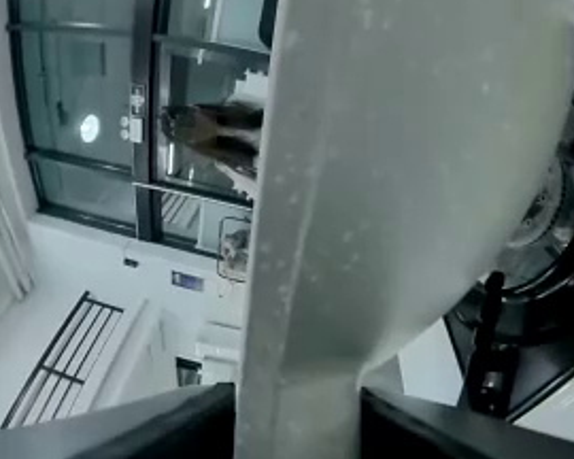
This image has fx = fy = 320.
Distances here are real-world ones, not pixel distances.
Kindly provide the distance between the spot at (22, 387) and the spot at (49, 330). Reply in plain English.
Straight-line distance, the spot at (22, 387) to the spot at (49, 330): 3.0 feet.

Kindly provide the distance between the spot at (109, 105) and the spot at (92, 219). Reply in plain English.
Straight-line distance, the spot at (109, 105) to the spot at (92, 219): 5.7 feet.

Kindly provide the distance between the spot at (162, 307) and the spot at (139, 194). Reply in plain English.
Straight-line distance, the spot at (162, 307) to the spot at (139, 194): 5.7 feet.

checking depth order, the spot at (22, 387) or the spot at (49, 330) nearer the camera? Answer in a sentence.
The spot at (22, 387) and the spot at (49, 330) differ in depth, and the closer of them is the spot at (22, 387).

Estimate the camera's range to the spot at (162, 307). Answer in a sentence.
The photo places the spot at (162, 307) at a depth of 14.7 feet.

Is the spot at (130, 56) further away from the camera than the spot at (92, 219)? Answer yes or no.
No.

Which has the larger distance to the camera, the spot at (139, 194) or the spot at (109, 105)? Answer in a sentence.
Of the pair the spot at (139, 194) and the spot at (109, 105), the one farther out is the spot at (139, 194).

